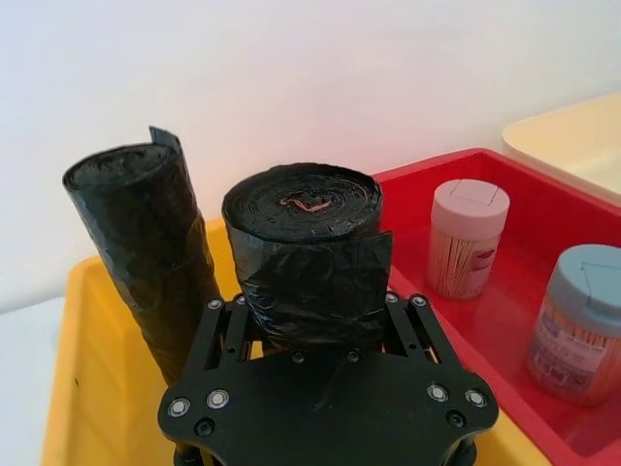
Prompt: Is the spot at pixel (360,344) less than 0.06 m away from where the picture was taken?
Response: no

Prompt: i need the depth for the spot at pixel (537,128)
Tell me briefly.
Response: Close to 0.384 m.

Prompt: Depth check: which is nearer the camera, the spot at pixel (477,380) or the spot at pixel (358,49)? Tell me briefly.
Response: The spot at pixel (477,380), by the look of it.

Prompt: Please determine how far apart the spot at pixel (358,49) and the spot at pixel (477,380) are. Tell me briefly.
Response: About 0.296 m, straight-line.

Prompt: the spot at pixel (137,421) vs the spot at pixel (271,345), which is further away
Answer in a sentence.
Response: The spot at pixel (137,421) is further away.

Prompt: The spot at pixel (242,259): less than 0.052 m from camera?
Response: no

